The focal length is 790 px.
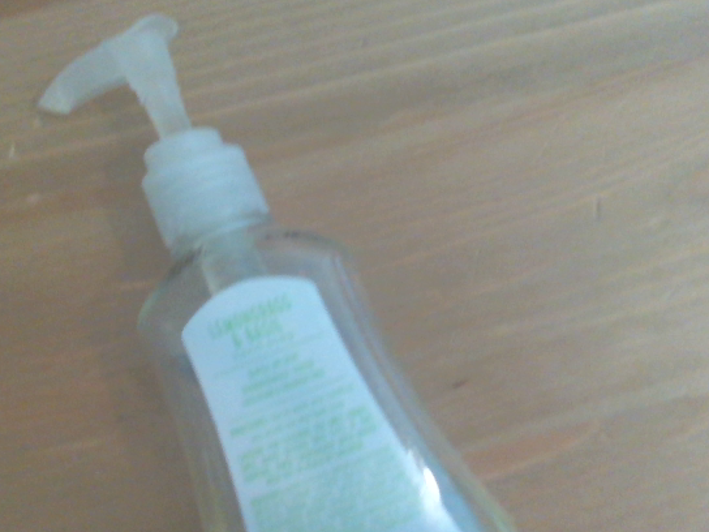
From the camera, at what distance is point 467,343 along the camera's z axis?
211 millimetres

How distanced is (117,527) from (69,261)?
0.071m

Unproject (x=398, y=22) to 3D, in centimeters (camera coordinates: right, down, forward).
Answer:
(1.2, -6.7, 22.0)

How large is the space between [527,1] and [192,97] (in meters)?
0.096

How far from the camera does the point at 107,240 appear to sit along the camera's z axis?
0.210 meters

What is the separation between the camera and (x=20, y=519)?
20.2 cm

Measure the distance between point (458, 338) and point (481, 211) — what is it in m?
0.035

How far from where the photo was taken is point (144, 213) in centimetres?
21.1

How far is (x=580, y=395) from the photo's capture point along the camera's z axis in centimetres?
21.1

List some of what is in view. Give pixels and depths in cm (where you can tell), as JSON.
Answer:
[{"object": "nozzle", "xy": [119, 73], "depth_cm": 21.4}, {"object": "sanitizer", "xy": [313, 438]}]

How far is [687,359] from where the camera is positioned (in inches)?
8.40

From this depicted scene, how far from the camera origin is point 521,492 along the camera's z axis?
0.208 m

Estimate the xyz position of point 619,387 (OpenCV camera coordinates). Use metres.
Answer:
(0.070, 0.033, 0.212)

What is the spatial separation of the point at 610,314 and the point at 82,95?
0.503ft

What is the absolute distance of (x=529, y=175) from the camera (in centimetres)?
21.7
